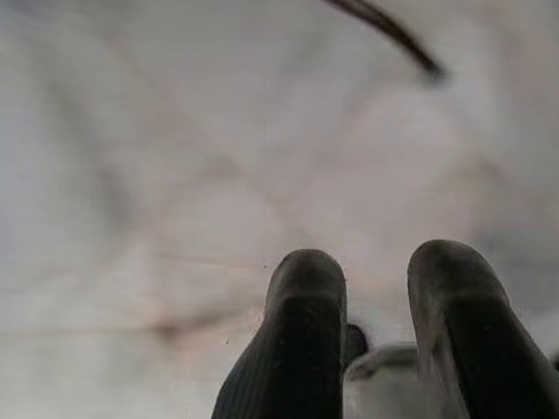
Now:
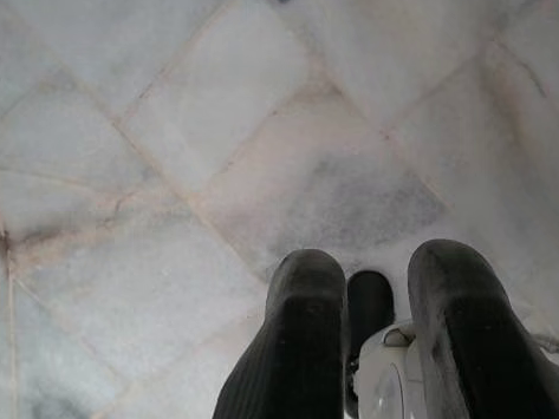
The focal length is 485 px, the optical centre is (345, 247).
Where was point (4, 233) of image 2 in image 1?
[165, 320]
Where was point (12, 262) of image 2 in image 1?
[174, 350]
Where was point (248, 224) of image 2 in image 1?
hidden
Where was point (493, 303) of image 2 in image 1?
on the gripper
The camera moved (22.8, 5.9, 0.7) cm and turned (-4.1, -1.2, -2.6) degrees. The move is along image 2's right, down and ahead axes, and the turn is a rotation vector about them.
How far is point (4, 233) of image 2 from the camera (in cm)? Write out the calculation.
In image 1: (165, 320)
Lens distortion: small
With the camera's turn undone = (165, 320) rotated by (4.1, 1.2, 2.6) degrees = (175, 277)
Disparity in x = 175 − 4 = 171 px
Pixels from centre = 175 − 345 = -170 px
Depth = (focal length × move right − pixels from centre × move ahead) ÷ disparity = (485 × 22.8 − (-170) × 0.7) ÷ 171 = (11058 − (-119)) ÷ 171 = 11177 ÷ 171 = 65.4 cm
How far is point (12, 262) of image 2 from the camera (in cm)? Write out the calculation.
In image 1: (174, 350)
Lens distortion: small
With the camera's turn undone = (174, 350) rotated by (4.1, 1.2, 2.6) degrees = (184, 306)
Disparity in x = 184 − 12 = 172 px
Pixels from centre = 184 − 345 = -161 px
Depth = (focal length × move right − pixels from centre × move ahead) ÷ disparity = (485 × 22.8 − (-161) × 0.7) ÷ 172 = (11058 − (-112.7)) ÷ 172 = 11170.7 ÷ 172 = 64.9 cm
